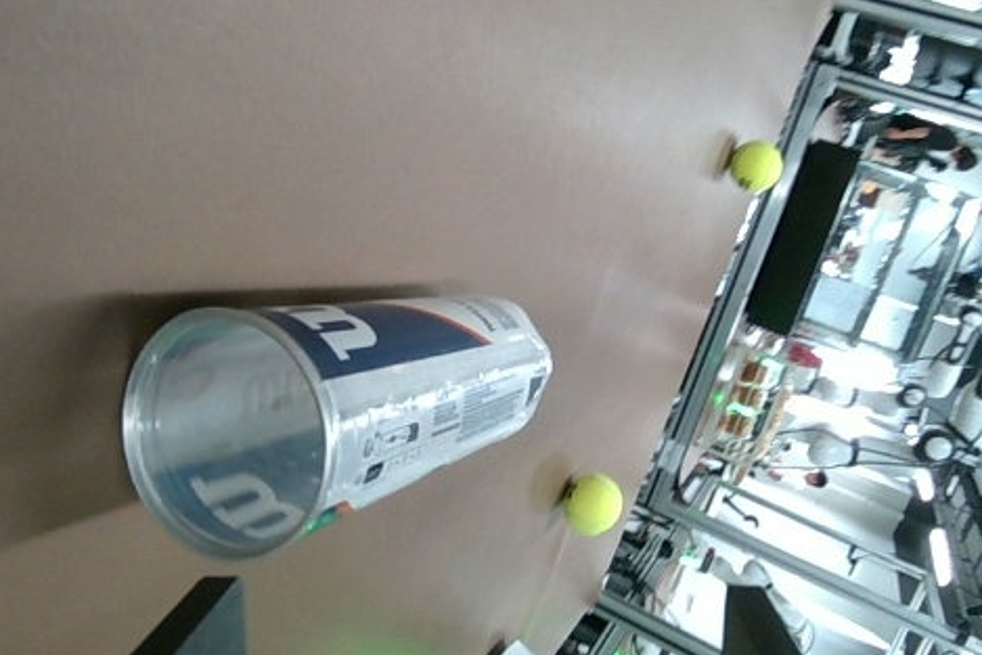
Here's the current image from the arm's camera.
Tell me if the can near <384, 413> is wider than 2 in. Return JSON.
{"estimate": true}

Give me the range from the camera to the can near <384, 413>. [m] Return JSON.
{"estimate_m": 0.268}

